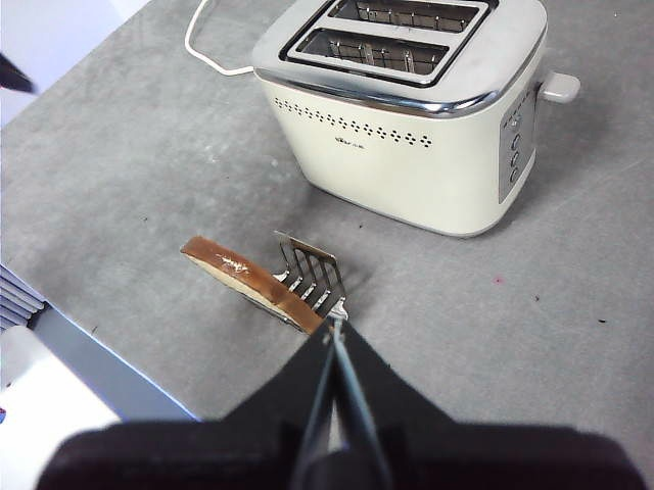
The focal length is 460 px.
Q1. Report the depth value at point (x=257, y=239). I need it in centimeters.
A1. 54.8 centimeters

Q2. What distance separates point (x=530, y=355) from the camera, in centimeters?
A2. 39.3 centimeters

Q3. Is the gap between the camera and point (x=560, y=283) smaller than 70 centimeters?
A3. yes

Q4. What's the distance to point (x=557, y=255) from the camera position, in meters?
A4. 0.436 meters

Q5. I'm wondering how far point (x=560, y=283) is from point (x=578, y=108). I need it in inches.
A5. 9.0 inches

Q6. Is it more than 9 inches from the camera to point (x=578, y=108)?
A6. yes

